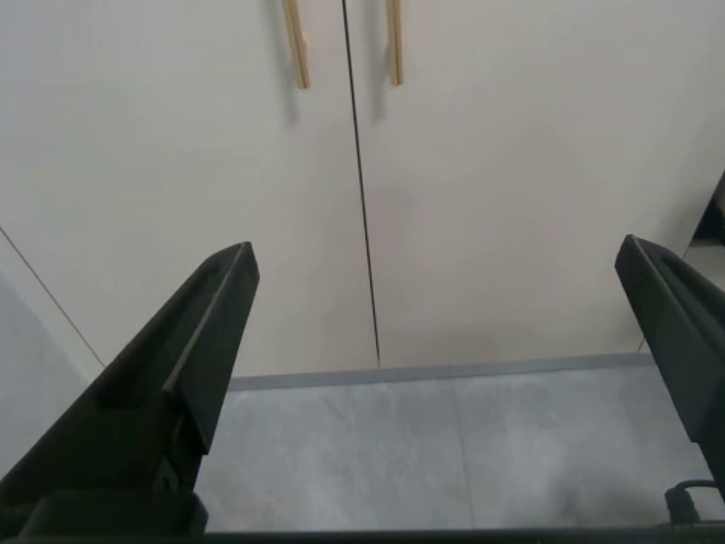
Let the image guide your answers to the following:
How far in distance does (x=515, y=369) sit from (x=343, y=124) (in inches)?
21.39

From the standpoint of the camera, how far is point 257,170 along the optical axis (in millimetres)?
497

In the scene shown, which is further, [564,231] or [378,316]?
[378,316]

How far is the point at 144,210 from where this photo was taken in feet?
1.73

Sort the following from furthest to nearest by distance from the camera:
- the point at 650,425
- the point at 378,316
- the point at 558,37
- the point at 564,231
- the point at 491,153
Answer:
the point at 650,425 → the point at 378,316 → the point at 564,231 → the point at 491,153 → the point at 558,37

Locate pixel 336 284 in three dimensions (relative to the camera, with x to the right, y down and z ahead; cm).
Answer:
(-3.2, 1.6, 60.9)

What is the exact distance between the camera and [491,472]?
706 mm

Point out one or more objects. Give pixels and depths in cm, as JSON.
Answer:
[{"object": "cabinet doors", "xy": [224, 180], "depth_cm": 50.5}]

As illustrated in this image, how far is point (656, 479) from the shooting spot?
2.230ft

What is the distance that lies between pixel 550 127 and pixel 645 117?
0.315ft

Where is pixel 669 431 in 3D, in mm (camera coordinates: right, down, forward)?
(493, 257, 741)

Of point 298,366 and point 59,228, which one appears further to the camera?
point 298,366

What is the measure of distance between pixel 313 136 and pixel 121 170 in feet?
0.62

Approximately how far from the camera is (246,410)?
81.6 centimetres

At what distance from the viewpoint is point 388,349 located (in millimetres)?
701

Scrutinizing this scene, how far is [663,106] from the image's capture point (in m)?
0.45

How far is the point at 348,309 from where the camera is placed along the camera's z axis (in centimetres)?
64.0

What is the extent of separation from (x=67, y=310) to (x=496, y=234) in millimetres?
527
